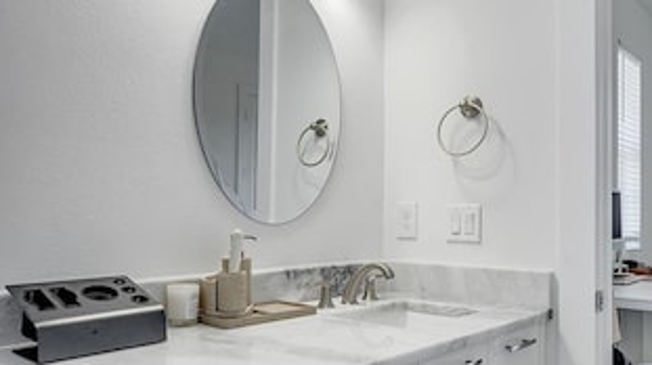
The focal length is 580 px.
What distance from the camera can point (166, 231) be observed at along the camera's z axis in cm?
139

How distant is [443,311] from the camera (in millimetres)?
1768

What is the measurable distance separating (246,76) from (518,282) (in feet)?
3.22

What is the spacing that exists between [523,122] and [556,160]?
15 centimetres

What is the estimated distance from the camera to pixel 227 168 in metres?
1.54

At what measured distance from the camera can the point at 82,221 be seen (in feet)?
4.05

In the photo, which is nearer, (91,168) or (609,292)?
(91,168)

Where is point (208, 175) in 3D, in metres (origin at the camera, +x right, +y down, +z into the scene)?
(-0.31, -0.02, 1.50)

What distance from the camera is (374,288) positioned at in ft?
6.28

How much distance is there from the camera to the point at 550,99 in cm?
172

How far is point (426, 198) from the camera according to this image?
1963 mm

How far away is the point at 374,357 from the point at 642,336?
8.58 ft

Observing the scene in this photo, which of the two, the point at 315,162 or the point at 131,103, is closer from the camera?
the point at 131,103

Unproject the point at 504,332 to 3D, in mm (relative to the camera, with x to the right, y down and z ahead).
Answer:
(445, 379, 1474)

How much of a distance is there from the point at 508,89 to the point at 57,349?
1.42m

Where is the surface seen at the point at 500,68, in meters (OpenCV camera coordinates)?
(0.53, -0.34, 1.82)

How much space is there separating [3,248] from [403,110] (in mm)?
1344

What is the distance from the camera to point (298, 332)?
134 cm

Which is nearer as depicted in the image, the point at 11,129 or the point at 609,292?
the point at 11,129

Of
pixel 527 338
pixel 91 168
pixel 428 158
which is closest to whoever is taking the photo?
pixel 91 168

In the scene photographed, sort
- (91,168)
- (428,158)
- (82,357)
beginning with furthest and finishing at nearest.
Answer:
(428,158) > (91,168) > (82,357)

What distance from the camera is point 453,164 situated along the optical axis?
6.27ft

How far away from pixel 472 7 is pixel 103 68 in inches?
45.8
